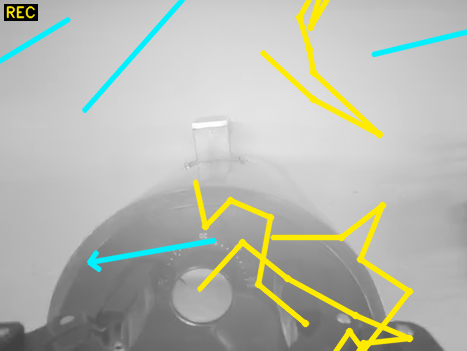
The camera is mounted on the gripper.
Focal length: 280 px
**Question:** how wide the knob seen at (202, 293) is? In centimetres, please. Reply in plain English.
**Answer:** Edge to edge, the knob seen at (202, 293) spans 3.1 centimetres.

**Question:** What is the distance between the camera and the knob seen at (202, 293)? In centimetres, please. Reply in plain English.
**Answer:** The camera is separated from the knob seen at (202, 293) by 14.2 centimetres.

